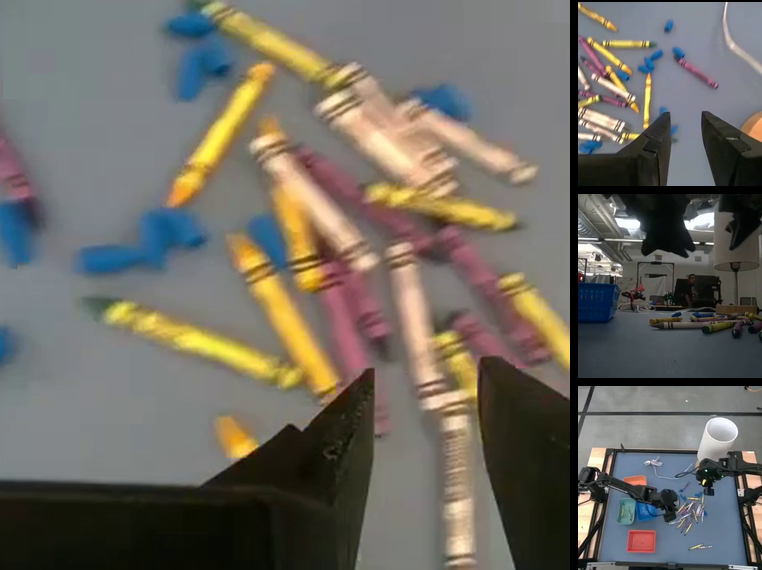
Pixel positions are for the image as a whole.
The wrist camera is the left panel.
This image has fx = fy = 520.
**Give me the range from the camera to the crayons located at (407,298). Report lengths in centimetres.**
Roughly 23.1 cm

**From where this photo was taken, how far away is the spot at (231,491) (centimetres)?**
Roughly 3.5 cm

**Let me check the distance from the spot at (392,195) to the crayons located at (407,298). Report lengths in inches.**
Roughly 1.9 in

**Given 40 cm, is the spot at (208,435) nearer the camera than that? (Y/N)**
Y

